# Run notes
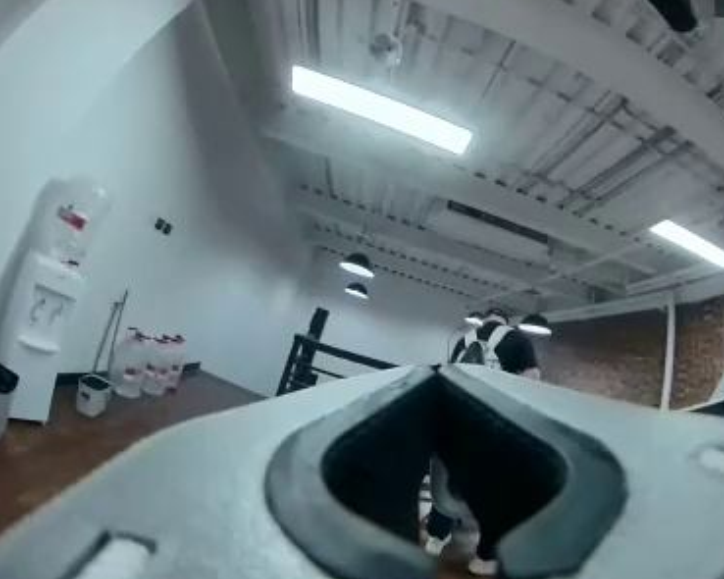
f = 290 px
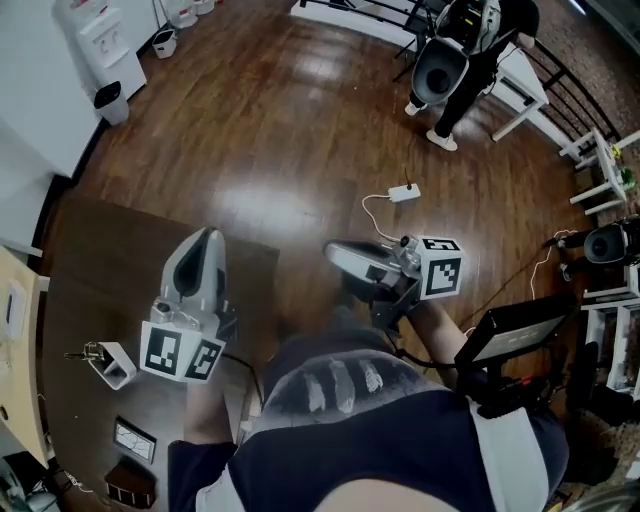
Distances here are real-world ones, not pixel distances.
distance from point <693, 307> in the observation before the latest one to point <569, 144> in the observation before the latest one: 9.6 ft
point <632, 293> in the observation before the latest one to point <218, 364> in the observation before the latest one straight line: 19.4 ft
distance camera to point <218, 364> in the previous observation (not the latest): 13.7 ft
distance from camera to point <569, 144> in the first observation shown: 5.9 ft
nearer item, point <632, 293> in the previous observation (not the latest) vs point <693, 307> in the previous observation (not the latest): point <693, 307> in the previous observation (not the latest)
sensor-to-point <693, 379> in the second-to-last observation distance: 7.2 ft
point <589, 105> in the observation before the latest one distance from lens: 4.5 ft
